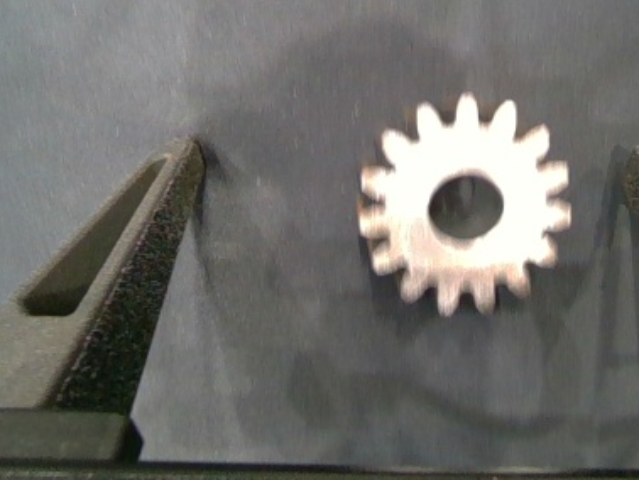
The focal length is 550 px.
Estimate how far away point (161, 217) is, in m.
0.10
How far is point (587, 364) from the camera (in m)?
0.14
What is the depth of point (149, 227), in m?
0.10
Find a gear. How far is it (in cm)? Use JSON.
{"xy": [457, 266], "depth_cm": 12.7}
